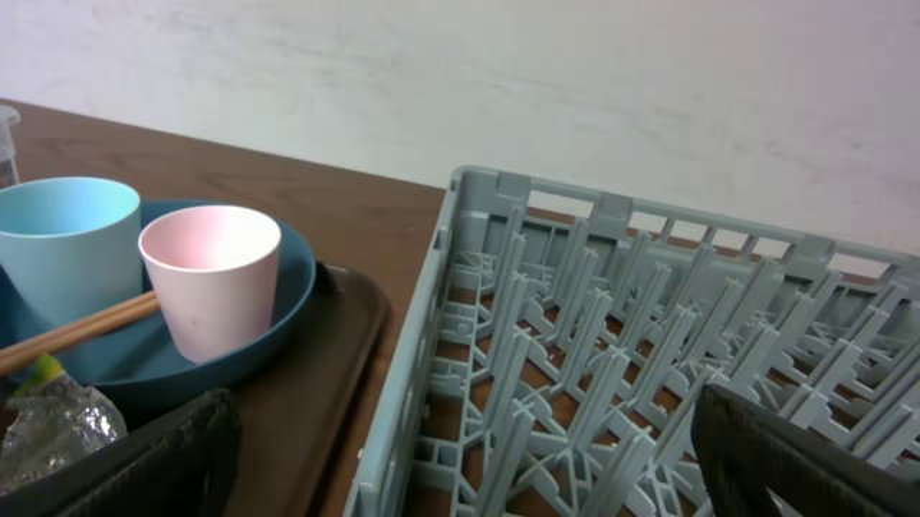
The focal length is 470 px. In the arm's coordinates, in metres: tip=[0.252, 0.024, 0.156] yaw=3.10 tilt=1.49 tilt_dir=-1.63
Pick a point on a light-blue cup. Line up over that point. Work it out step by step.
Light-blue cup: pixel (72, 264)
Where the gripper would land: below the picture
Gap right in the picture: about -0.205 m
Gap up in the picture: about 0.156 m
Picture right, in the arm's axes = (cos(yaw), sin(yaw)) = (cos(3.10), sin(3.10)) = (-0.999, 0.042)
Picture up, in the arm's axes = (-sin(yaw), cos(yaw)) = (-0.042, -0.999)
Move = gap right * picture right + gap up * picture up = -0.205 * (-0.999, 0.042) + 0.156 * (-0.042, -0.999) = (0.198, -0.164) m
Goal = tip + move = (0.252, 0.024) + (0.198, -0.164) = (0.450, -0.140) m
Distance to move = sqrt(0.198^2 + (-0.164)^2) = 0.257 m
Lined up before moving (within 0.02 m)? 0.257 >= 0.02, so no
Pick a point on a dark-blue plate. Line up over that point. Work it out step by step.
Dark-blue plate: pixel (130, 364)
Where the gripper would land: below the picture
Gap right in the picture: about -0.181 m
Gap up in the picture: about 0.150 m
Picture right, in the arm's axes = (cos(yaw), sin(yaw)) = (cos(3.10), sin(3.10)) = (-0.999, 0.042)
Picture up, in the arm's axes = (-sin(yaw), cos(yaw)) = (-0.042, -0.999)
Move = gap right * picture right + gap up * picture up = -0.181 * (-0.999, 0.042) + 0.150 * (-0.042, -0.999) = (0.175, -0.157) m
Goal = tip + move = (0.252, 0.024) + (0.175, -0.157) = (0.427, -0.133) m
Distance to move = sqrt(0.175^2 + (-0.157)^2) = 0.235 m
Lined up before moving (within 0.02 m)? 0.235 >= 0.02, so no
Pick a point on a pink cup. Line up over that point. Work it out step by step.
Pink cup: pixel (209, 244)
Where the gripper would land: below the picture
Gap right in the picture: about -0.151 m
Gap up in the picture: about 0.202 m
Picture right, in the arm's axes = (cos(yaw), sin(yaw)) = (cos(3.10), sin(3.10)) = (-0.999, 0.042)
Picture up, in the arm's axes = (-sin(yaw), cos(yaw)) = (-0.042, -0.999)
Move = gap right * picture right + gap up * picture up = -0.151 * (-0.999, 0.042) + 0.202 * (-0.042, -0.999) = (0.142, -0.208) m
Goal = tip + move = (0.252, 0.024) + (0.142, -0.208) = (0.394, -0.184) m
Distance to move = sqrt(0.142^2 + (-0.208)^2) = 0.252 m
Lined up before moving (within 0.02 m)? 0.252 >= 0.02, so no
